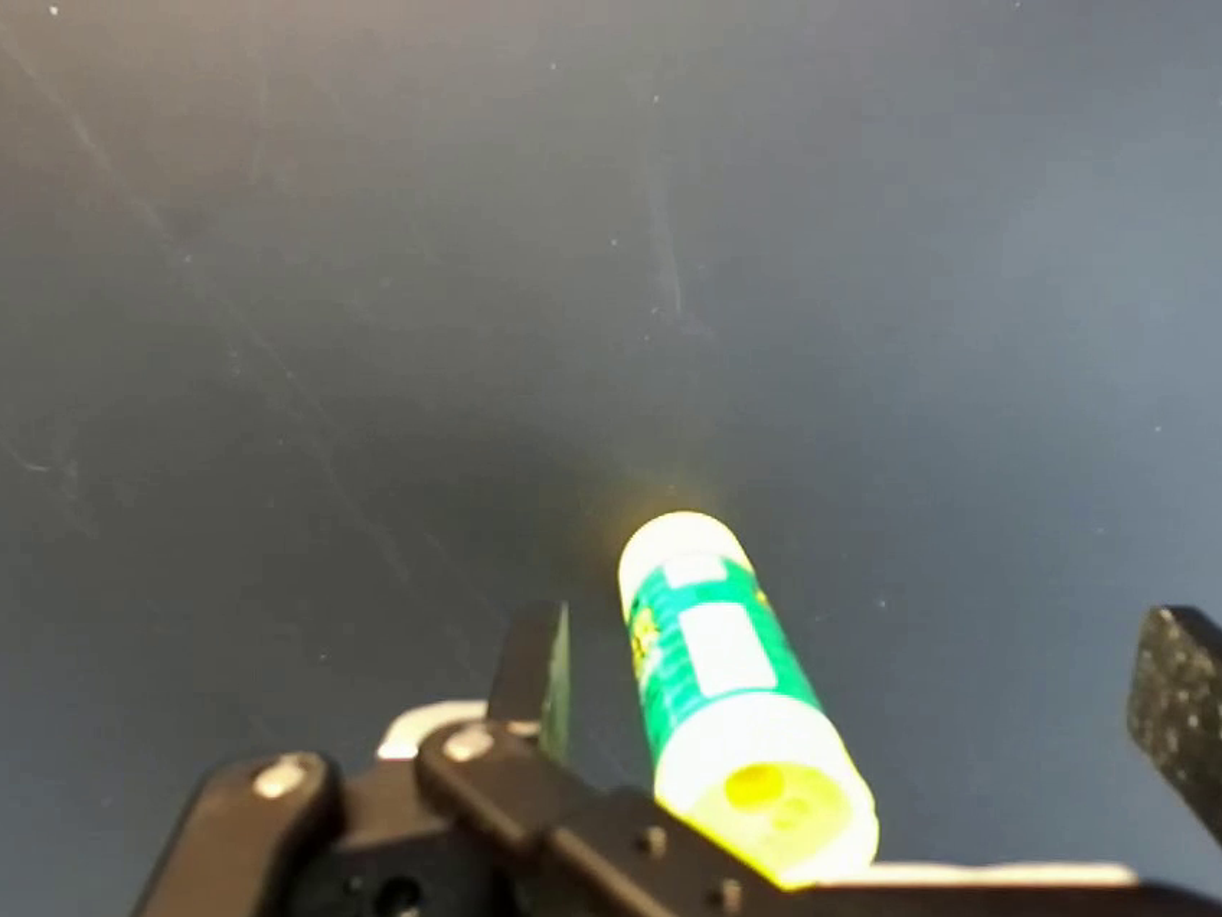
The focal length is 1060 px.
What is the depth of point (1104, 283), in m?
0.24
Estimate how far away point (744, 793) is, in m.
0.16
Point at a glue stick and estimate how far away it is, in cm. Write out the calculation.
Location: (760, 780)
Endpoints: (652, 750), (801, 671)
Apparent span = sqrt((801 - 652)^2 + (750 - 671)^2) = 169 px
Physical span: about 2.7 cm
Distance from the camera = focal length * physical span / apparent span = 1060 * 2.7 / 169 = 16.9 cm
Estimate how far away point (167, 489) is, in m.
0.24
